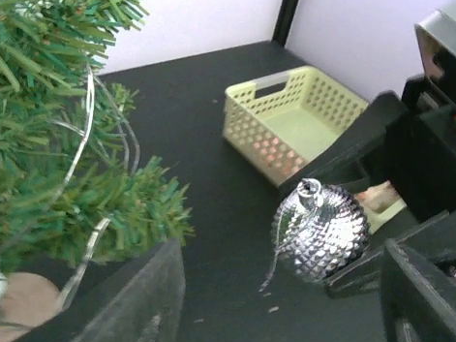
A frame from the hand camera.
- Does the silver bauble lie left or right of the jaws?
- right
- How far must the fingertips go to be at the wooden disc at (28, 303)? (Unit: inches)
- about 12.1 inches
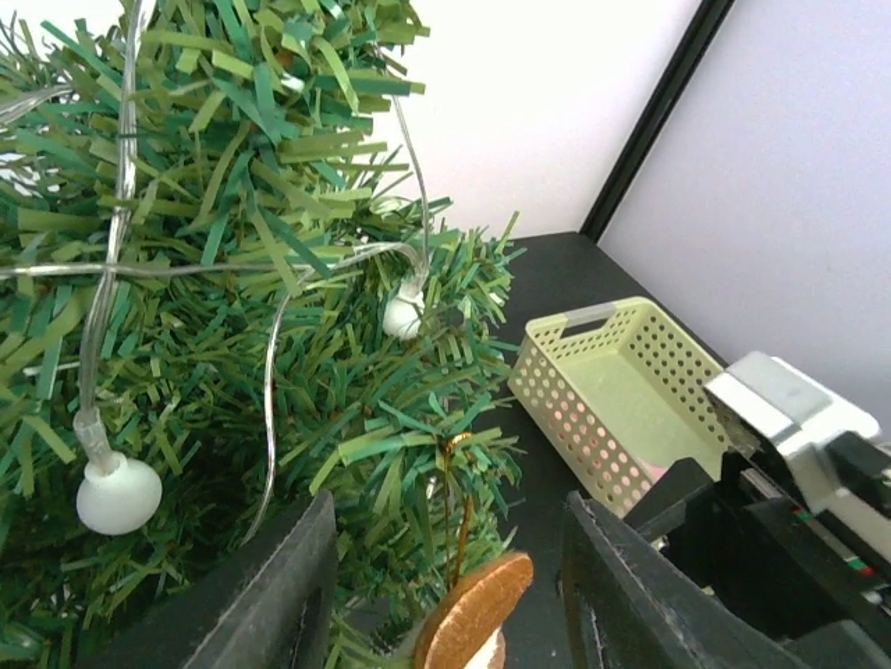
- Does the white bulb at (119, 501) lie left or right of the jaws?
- left
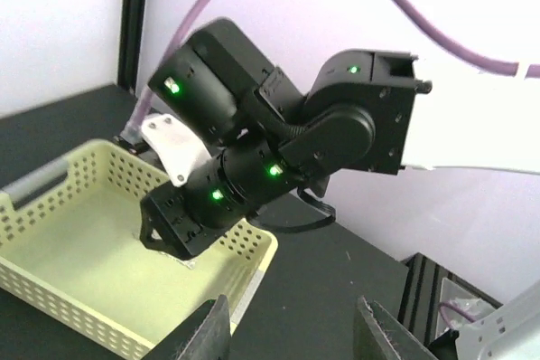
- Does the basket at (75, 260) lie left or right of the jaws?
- left
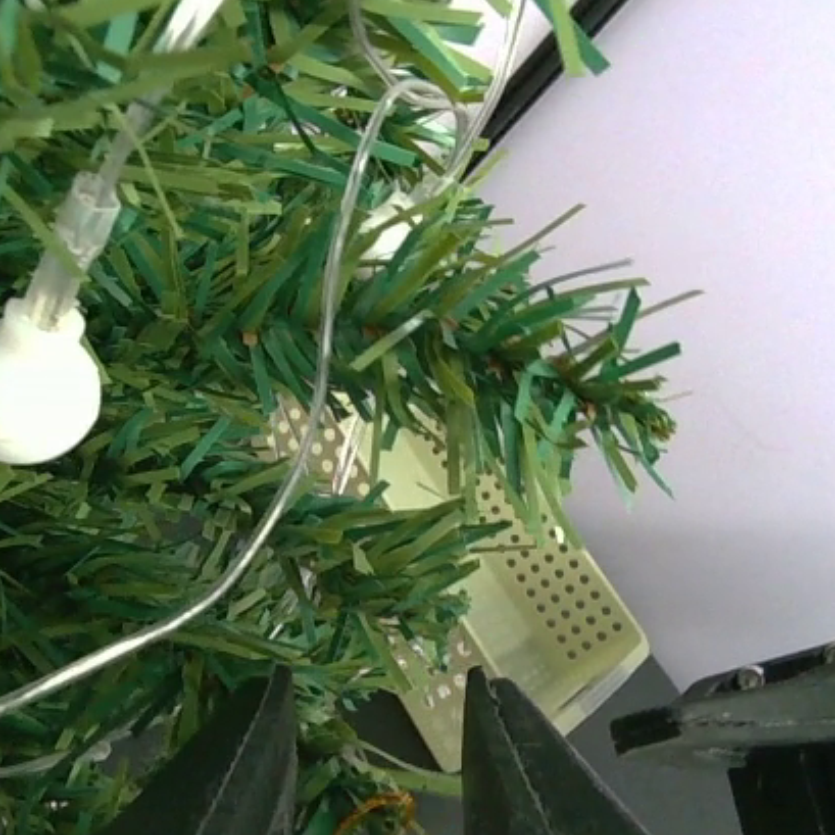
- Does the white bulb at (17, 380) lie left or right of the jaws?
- left
